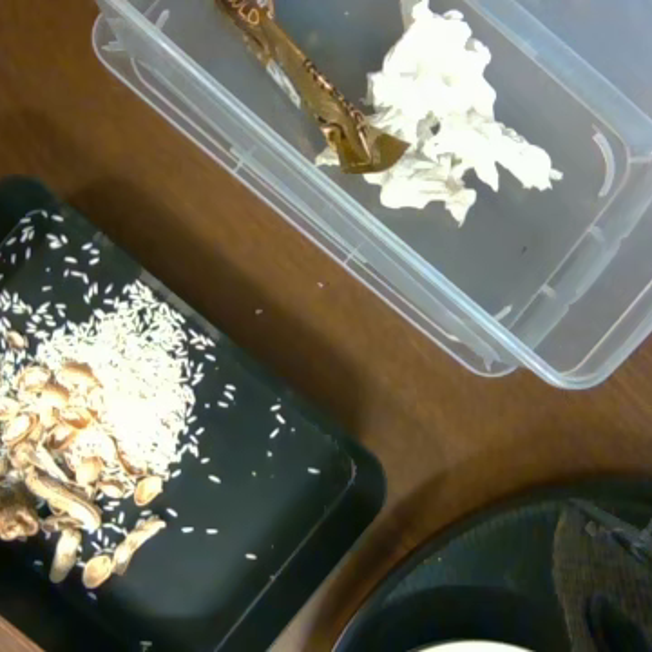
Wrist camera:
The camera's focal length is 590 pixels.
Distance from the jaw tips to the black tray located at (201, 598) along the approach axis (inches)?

6.7

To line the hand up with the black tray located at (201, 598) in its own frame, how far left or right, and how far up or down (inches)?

left 1.6; down 8.8

